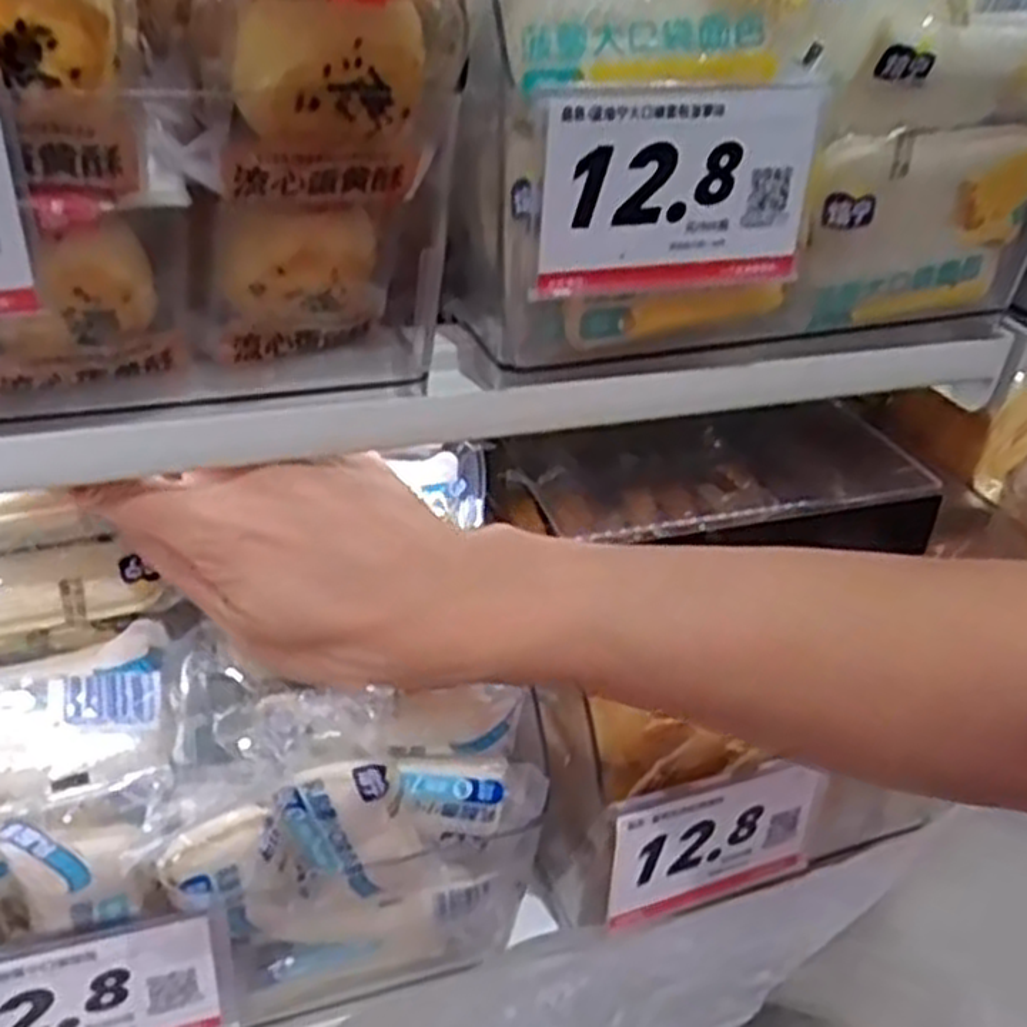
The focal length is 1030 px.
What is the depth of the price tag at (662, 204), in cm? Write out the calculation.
Edges: (541, 187), (807, 187)
Real span ≈ 8.5 cm
Apparent span = 807 - 541 = 266 px
Distance = focal length × real span / apparent span = 1030 × 8.5 / 266 = 32.9 cm
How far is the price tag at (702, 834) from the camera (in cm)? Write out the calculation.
Edges: (609, 876), (815, 807)
Real span ≈ 9.0 cm
Apparent span = √((815 - 609)² + (876 - 807)²) = 217 px
Distance = focal length × real span / apparent span = 1030 × 9.0 / 217 = 42.7 cm
